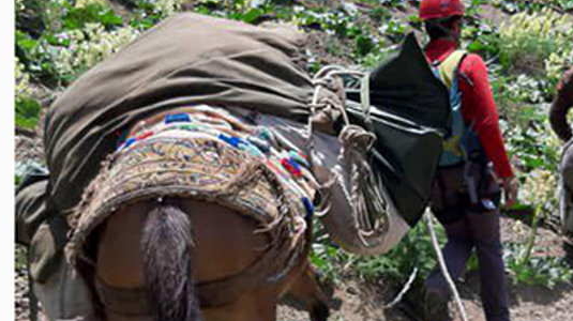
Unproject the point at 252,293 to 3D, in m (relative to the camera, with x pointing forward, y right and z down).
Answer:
(2.67, -0.11, 0.42)

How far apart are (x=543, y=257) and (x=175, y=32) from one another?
415 cm

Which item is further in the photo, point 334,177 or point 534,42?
point 534,42

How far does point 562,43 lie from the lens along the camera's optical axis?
11631 mm

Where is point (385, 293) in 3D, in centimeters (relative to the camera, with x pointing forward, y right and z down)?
(528, 62, 84)

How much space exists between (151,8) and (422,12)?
14.3 ft

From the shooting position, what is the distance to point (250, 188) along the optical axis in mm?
2611

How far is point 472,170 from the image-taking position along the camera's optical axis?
4857mm

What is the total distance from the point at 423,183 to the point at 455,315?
7.23 ft

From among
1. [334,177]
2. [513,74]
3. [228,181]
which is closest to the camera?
[228,181]

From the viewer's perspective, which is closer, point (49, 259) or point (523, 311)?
point (49, 259)

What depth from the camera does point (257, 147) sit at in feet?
9.35

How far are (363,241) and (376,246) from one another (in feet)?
0.45

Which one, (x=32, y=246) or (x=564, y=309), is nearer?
(x=32, y=246)

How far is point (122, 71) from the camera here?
10.1 ft

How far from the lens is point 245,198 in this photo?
257 centimetres

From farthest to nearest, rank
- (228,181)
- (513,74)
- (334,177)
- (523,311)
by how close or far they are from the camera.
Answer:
(513,74), (523,311), (334,177), (228,181)

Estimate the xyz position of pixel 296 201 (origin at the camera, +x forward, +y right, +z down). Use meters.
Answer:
(2.77, 0.03, 0.14)

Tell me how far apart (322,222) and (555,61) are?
7.09 m

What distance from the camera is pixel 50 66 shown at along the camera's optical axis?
6594mm

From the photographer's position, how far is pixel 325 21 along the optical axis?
10234mm

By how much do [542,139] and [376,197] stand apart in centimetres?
554

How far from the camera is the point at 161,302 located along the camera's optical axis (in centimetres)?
238
